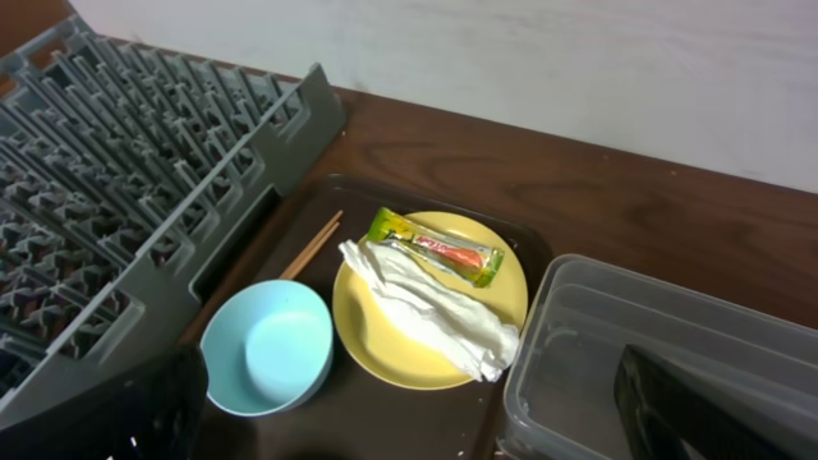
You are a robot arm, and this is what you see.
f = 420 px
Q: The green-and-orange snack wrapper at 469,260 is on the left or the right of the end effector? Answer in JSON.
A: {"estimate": "right"}
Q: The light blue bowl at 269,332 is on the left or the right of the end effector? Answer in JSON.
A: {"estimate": "left"}
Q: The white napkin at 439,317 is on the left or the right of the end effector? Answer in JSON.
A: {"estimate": "right"}
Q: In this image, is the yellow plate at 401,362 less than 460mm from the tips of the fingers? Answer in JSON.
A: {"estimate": true}
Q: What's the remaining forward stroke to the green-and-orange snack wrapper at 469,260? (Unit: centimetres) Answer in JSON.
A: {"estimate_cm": 29.9}
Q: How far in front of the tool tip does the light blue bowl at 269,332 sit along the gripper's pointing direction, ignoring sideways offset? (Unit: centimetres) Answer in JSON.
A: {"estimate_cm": 25.7}
